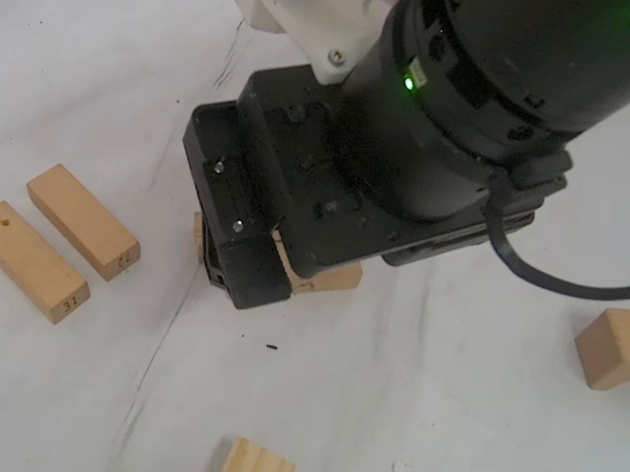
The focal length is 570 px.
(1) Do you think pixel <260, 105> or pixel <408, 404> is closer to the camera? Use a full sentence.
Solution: Comparing how far pixel <260, 105> and pixel <408, 404> are from the camera, the nearer is pixel <260, 105>.
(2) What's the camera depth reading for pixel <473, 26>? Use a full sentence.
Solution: The camera's distance to pixel <473, 26> comes out to 14.5 centimetres.
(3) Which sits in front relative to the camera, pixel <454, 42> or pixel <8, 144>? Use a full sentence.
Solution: Between pixel <8, 144> and pixel <454, 42>, the nearer to the camera turns out to be pixel <454, 42>.
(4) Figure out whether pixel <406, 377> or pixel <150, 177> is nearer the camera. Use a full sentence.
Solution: Pixel <150, 177> and pixel <406, 377> differ in depth, and the closer of them is pixel <406, 377>.
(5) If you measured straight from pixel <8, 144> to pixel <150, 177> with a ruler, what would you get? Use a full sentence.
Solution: Taking depth into account, pixel <8, 144> and pixel <150, 177> are 9.6 centimetres apart.
